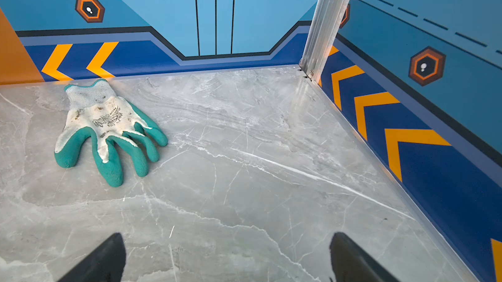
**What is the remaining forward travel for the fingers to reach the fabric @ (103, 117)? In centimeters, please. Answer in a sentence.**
The fingertips would draw even with the fabric @ (103, 117) after a forward move of 23.0 centimetres.

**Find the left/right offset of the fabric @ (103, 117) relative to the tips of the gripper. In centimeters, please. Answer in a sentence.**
Laterally, the fabric @ (103, 117) lies away from the gripper tips by 18.7 centimetres left.

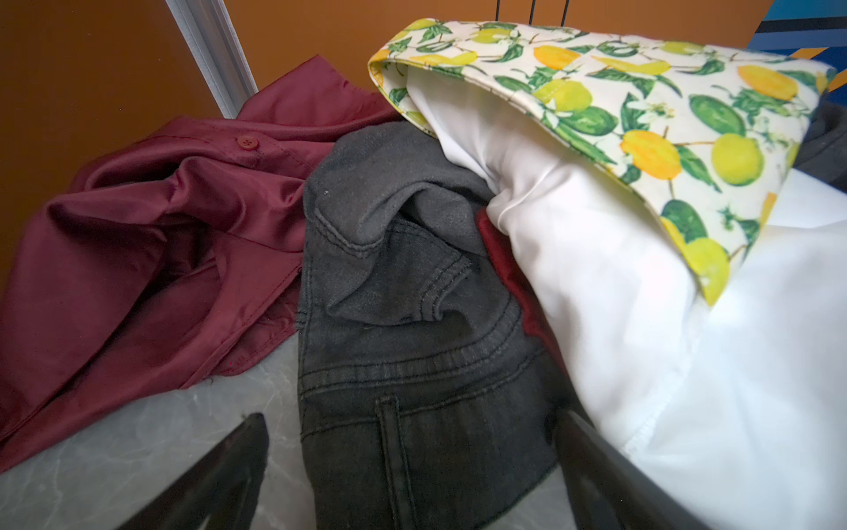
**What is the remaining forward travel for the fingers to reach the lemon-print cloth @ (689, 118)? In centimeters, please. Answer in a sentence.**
The fingertips would draw even with the lemon-print cloth after a forward move of 7.0 centimetres.

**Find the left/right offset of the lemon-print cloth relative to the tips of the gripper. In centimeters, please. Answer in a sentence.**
Laterally, the lemon-print cloth lies away from the gripper tips by 11.5 centimetres right.

